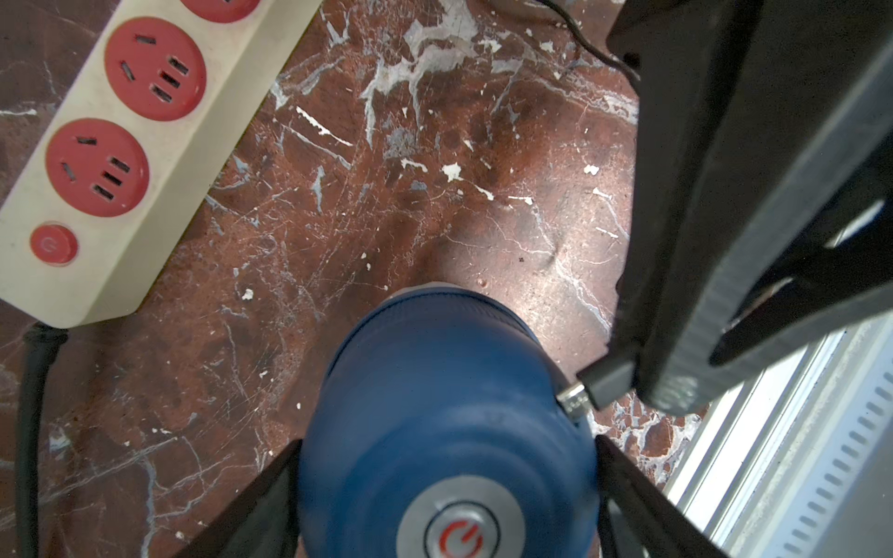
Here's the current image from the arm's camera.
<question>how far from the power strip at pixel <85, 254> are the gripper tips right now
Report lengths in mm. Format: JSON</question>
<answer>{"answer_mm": 167}</answer>
